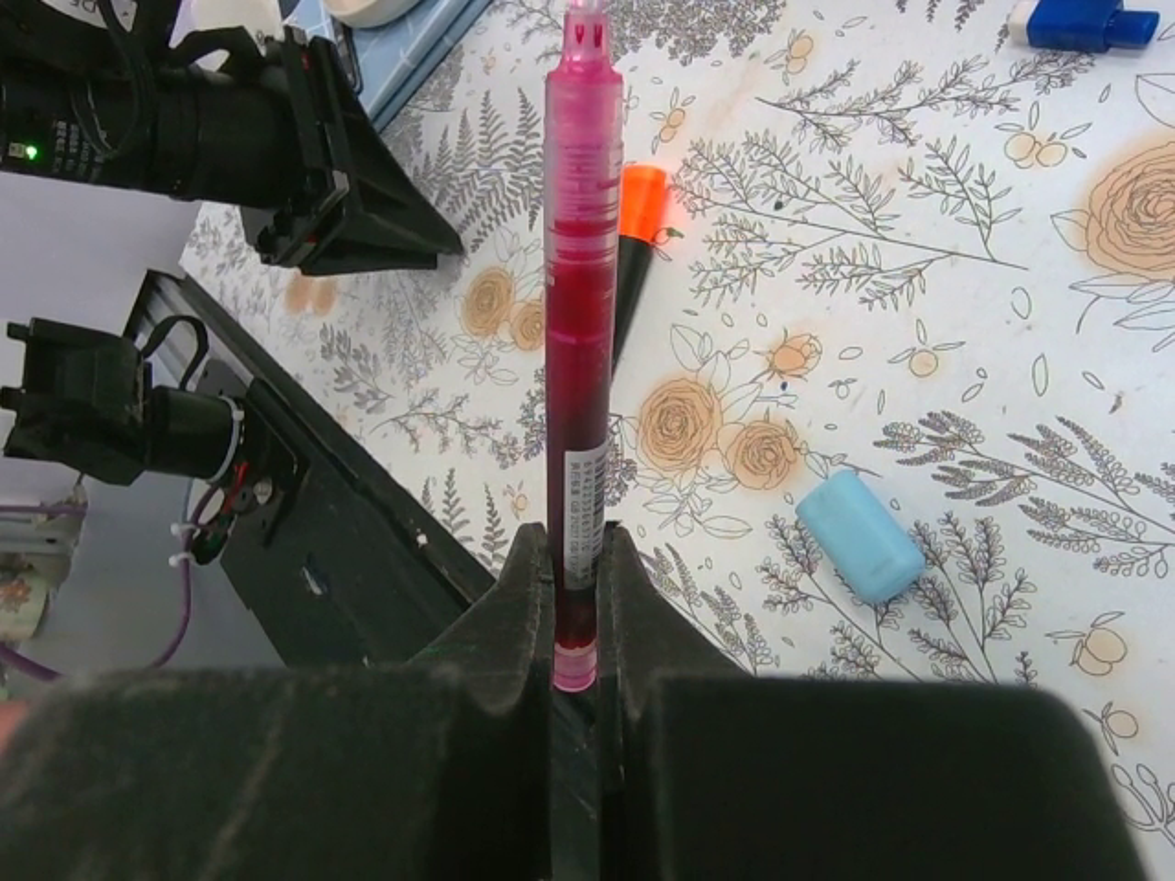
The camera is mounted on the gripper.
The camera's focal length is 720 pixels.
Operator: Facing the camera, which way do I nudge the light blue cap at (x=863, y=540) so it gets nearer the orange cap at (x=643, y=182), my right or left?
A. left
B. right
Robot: B
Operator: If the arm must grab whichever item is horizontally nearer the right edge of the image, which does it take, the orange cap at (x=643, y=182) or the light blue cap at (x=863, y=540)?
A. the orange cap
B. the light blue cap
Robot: B
